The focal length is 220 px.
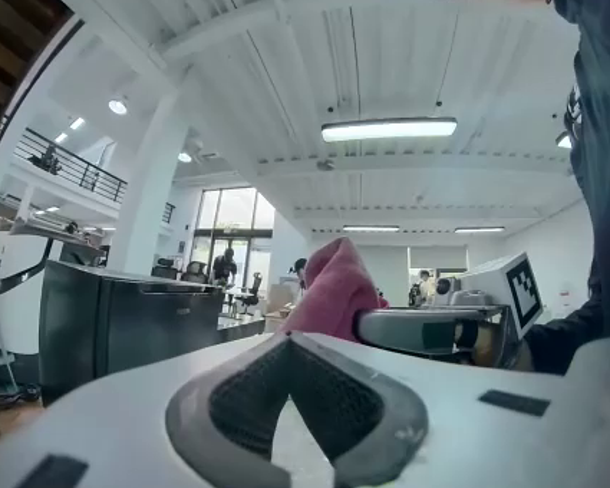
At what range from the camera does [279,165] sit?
285.3cm

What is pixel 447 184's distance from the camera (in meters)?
3.123

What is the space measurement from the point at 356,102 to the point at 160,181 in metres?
1.836

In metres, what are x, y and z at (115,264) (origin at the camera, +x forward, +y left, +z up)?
(1.105, 1.208, -0.157)

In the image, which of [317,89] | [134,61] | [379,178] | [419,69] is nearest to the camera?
[134,61]

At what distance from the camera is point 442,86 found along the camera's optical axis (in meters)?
1.465

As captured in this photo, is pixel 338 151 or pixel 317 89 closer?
pixel 317 89

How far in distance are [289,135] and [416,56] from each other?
1.551 metres

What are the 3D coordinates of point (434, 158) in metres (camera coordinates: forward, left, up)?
(2.411, -1.631, 1.034)

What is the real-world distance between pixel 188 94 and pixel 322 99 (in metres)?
1.207

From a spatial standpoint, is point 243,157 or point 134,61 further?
point 243,157

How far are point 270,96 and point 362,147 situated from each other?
4.147 ft

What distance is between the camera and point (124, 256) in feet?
3.586

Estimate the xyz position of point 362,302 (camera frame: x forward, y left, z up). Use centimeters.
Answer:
(16.7, -4.5, -4.6)

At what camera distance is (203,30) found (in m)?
0.958

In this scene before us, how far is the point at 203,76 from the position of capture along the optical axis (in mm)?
1496

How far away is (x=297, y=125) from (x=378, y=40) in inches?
47.28

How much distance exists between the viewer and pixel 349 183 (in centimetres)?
340.6

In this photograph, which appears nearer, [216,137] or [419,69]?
[419,69]

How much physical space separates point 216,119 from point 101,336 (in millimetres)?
2179

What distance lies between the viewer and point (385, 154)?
2.542 metres

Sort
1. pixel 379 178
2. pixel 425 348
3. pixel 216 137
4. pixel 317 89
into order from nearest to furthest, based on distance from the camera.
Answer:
pixel 425 348, pixel 317 89, pixel 216 137, pixel 379 178

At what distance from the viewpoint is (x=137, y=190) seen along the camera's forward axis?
1189 millimetres
